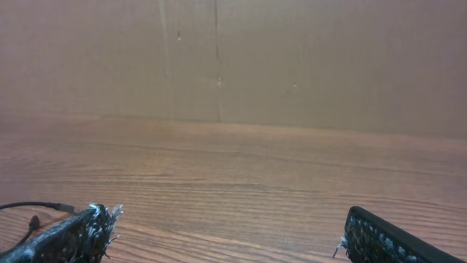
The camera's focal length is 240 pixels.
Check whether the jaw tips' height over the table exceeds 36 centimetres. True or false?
False

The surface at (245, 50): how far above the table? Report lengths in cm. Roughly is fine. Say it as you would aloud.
Nineteen centimetres

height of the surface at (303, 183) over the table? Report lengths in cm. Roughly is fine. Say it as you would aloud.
Zero centimetres

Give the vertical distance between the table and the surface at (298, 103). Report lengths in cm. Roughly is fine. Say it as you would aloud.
Six centimetres

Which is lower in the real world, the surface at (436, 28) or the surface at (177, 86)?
The surface at (177, 86)

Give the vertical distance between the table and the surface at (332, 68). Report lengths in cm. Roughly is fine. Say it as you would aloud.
Fifteen centimetres

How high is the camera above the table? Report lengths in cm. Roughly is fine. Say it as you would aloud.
Twenty-six centimetres

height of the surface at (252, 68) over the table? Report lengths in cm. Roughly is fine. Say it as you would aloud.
Fifteen centimetres

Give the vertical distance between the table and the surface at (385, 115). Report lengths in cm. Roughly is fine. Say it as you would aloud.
Four centimetres

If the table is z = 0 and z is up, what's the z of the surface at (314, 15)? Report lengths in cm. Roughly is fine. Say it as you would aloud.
Twenty-six centimetres

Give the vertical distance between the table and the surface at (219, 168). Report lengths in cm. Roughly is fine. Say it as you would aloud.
Zero centimetres

